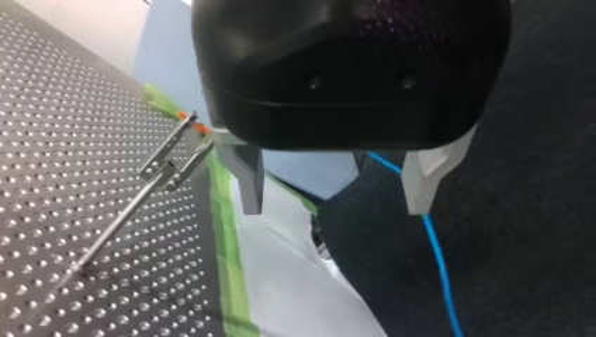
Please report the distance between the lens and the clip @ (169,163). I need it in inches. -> 12.6 inches
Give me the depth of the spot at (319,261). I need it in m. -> 0.829 metres
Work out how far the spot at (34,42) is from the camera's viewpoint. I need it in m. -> 0.571 metres
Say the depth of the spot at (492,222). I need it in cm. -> 74.1 centimetres
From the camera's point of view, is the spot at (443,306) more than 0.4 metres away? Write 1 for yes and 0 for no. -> 1
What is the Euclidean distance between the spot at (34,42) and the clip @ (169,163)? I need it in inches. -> 15.7 inches
